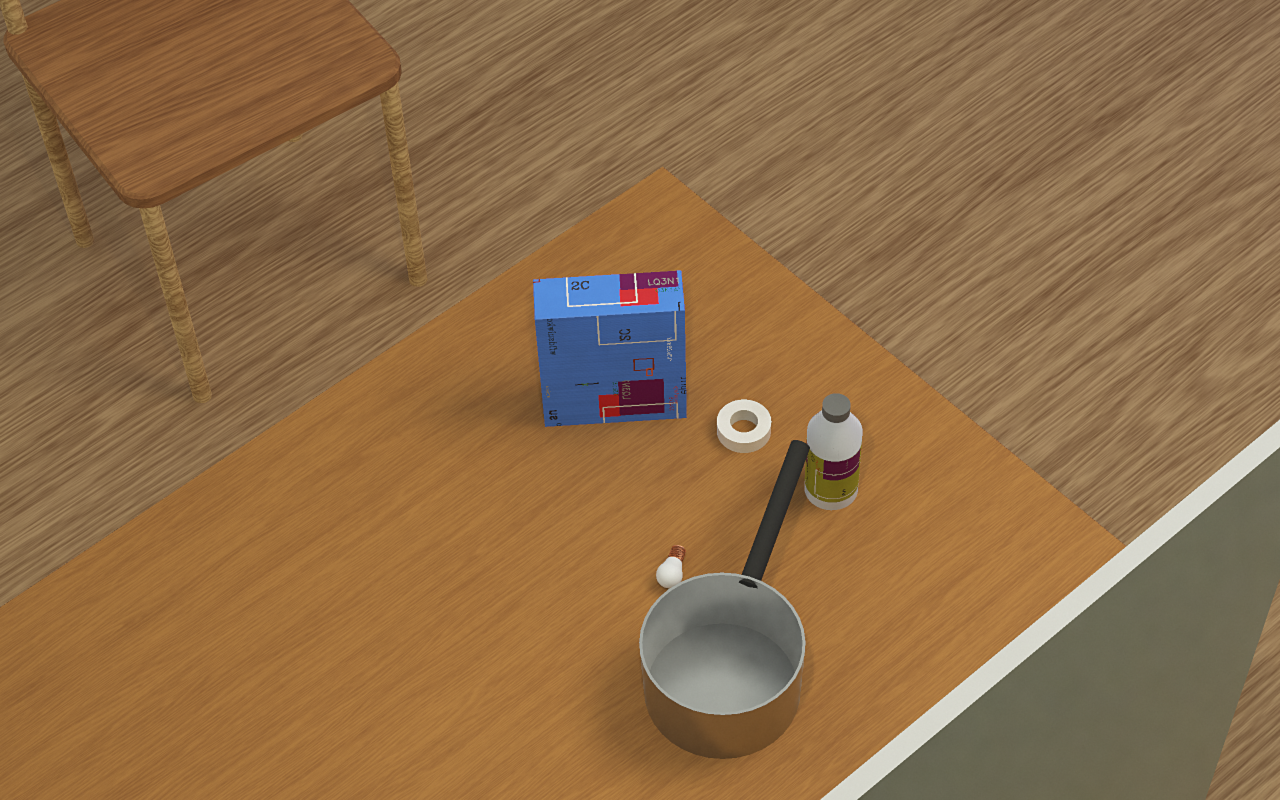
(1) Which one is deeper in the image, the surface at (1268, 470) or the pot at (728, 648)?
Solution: the pot at (728, 648)
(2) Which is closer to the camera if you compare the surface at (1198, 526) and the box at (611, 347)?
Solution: the surface at (1198, 526)
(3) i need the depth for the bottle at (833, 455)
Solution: 260 cm
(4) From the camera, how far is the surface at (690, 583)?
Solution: 252 cm
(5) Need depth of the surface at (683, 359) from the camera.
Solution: 268 cm
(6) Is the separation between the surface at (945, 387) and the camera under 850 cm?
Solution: yep
